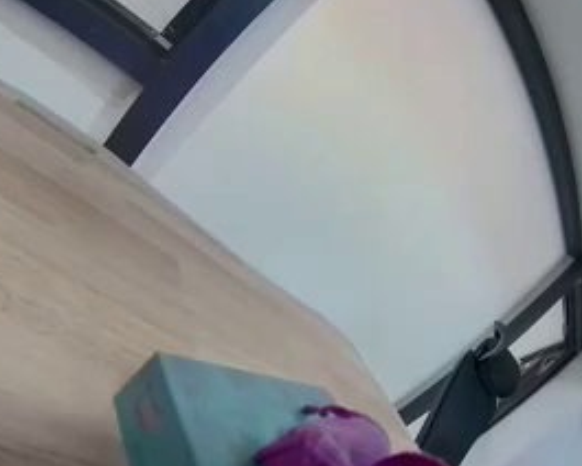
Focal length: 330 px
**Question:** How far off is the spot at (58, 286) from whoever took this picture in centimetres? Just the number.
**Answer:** 14.5

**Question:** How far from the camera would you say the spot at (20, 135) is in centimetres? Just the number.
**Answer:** 25.2

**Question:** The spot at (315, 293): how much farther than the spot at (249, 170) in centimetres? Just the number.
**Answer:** 21.4

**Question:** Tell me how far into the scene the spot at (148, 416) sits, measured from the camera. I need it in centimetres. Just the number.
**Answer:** 9.9

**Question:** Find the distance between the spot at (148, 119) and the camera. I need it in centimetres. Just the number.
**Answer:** 64.5

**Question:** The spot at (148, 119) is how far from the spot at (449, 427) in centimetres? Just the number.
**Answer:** 110.1

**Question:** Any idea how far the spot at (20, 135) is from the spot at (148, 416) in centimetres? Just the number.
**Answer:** 29.9

